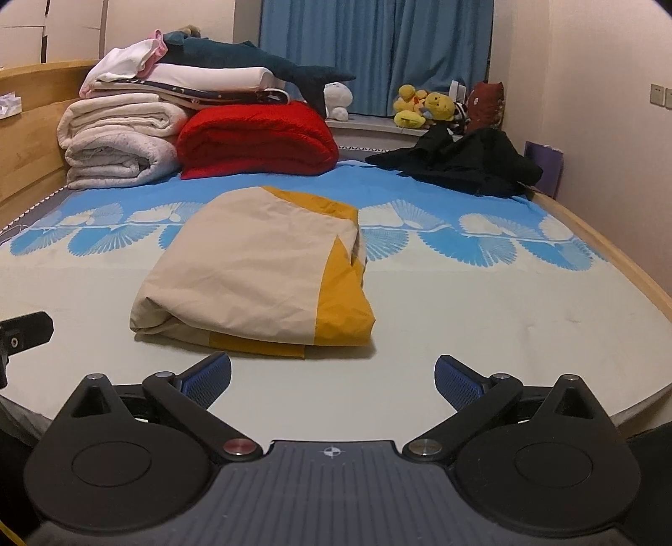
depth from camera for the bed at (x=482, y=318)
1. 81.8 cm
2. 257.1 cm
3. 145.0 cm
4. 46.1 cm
4
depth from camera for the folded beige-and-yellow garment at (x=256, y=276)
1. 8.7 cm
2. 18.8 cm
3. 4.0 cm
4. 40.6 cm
4
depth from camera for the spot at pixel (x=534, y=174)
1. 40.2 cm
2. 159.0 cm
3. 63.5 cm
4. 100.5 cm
4
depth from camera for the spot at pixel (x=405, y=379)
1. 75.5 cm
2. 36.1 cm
2
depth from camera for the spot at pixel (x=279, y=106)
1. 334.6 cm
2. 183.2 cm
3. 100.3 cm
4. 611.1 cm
3
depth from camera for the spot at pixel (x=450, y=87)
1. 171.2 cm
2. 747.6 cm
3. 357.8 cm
1
